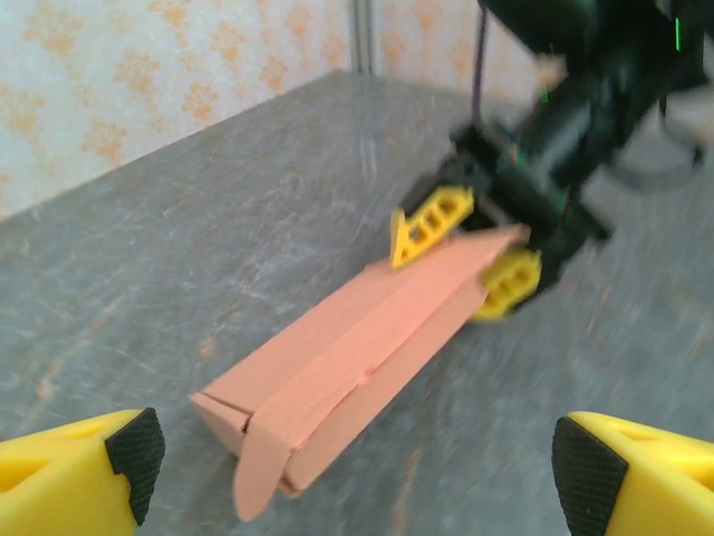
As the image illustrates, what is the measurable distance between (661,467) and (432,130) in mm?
566

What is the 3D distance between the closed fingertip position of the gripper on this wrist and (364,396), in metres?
0.103

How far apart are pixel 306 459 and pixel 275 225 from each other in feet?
0.966

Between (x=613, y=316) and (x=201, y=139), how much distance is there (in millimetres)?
543

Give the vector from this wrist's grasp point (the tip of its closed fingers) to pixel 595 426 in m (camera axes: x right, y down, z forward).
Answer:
(0.044, -0.006, -0.013)

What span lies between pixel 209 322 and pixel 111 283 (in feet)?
0.379

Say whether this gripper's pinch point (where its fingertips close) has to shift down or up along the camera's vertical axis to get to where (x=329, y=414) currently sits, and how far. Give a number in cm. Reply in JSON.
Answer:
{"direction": "down", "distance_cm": 2.0}

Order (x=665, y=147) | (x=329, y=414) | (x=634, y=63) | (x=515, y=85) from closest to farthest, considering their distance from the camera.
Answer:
1. (x=329, y=414)
2. (x=634, y=63)
3. (x=665, y=147)
4. (x=515, y=85)

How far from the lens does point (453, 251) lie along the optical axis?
9.35 inches

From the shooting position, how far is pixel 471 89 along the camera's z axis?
0.717m

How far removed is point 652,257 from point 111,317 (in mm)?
453

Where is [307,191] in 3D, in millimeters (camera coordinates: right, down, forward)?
(-49, -86, 487)

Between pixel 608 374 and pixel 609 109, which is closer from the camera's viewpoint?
pixel 609 109

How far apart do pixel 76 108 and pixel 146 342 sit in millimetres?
343

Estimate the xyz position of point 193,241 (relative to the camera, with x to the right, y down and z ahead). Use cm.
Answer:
(-15.4, -2.7, 42.8)

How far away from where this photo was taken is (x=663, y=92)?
9.32 inches

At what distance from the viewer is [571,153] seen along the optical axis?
9.36 inches

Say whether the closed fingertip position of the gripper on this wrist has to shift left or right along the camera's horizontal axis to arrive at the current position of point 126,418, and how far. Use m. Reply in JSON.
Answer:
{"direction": "left", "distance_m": 0.044}

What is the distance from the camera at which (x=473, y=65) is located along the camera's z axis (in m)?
0.701

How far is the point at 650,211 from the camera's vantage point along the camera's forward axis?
16.39 inches

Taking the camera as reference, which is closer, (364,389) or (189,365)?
(364,389)

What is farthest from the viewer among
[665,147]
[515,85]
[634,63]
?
[515,85]

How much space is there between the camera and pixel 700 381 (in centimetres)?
27.7

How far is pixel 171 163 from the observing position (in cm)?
56.3

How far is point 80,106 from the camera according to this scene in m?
0.511

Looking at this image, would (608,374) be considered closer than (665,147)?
Yes

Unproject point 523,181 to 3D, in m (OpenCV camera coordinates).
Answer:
(0.091, -0.046, 0.230)
